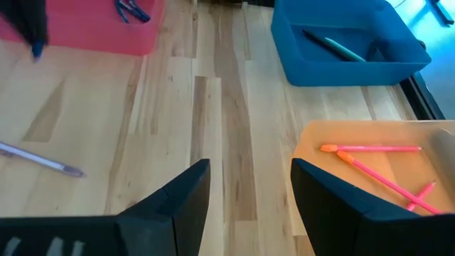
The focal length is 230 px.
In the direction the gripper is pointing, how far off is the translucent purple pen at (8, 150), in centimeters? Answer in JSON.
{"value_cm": 15.5}

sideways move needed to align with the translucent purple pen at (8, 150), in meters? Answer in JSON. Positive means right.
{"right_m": -0.284}

